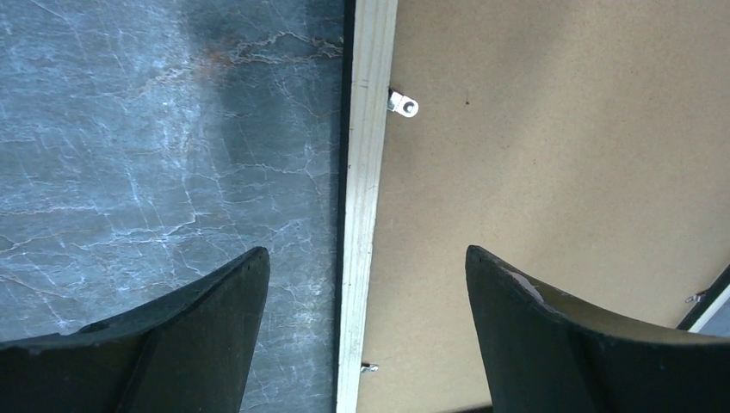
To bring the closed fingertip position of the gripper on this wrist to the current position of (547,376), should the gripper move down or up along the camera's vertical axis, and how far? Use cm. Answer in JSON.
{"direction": "down", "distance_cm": 1.9}

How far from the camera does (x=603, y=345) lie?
0.204 feet

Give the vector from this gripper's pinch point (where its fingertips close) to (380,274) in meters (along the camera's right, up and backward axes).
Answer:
(0.007, -0.020, -0.066)

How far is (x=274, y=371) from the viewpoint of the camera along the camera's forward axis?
0.858 ft

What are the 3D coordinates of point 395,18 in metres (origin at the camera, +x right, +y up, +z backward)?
(0.009, 0.072, -0.141)

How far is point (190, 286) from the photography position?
10.1 cm

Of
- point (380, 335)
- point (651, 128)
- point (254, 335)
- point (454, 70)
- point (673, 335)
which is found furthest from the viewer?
point (380, 335)

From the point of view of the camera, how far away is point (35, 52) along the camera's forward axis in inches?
5.07

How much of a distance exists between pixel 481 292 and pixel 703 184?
0.22 metres

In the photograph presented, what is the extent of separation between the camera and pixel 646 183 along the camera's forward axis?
226mm

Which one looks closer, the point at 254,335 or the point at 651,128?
the point at 254,335

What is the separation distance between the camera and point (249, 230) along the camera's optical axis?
0.621 ft

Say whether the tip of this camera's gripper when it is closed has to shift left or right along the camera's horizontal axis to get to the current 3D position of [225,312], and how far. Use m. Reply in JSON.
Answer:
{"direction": "left", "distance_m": 0.038}

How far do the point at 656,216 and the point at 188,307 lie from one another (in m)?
0.28

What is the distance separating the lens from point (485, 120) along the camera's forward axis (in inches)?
6.94

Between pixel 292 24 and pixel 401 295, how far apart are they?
0.527 feet

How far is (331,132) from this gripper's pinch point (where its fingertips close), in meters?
0.06

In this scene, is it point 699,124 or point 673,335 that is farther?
point 699,124

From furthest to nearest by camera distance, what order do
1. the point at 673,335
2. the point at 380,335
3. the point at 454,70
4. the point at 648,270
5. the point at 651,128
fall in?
1. the point at 648,270
2. the point at 380,335
3. the point at 651,128
4. the point at 454,70
5. the point at 673,335

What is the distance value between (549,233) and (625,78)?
9.4 centimetres

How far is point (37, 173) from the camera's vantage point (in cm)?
15.0

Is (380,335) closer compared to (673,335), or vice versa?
(673,335)

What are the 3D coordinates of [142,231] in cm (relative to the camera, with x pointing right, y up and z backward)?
(-10.9, -1.1, -17.6)

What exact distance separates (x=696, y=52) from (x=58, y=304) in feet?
1.15

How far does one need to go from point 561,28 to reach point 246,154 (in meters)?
0.15

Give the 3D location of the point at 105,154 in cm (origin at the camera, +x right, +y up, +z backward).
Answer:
(-11.0, 2.2, -15.2)

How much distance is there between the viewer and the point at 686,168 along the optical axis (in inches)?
8.97
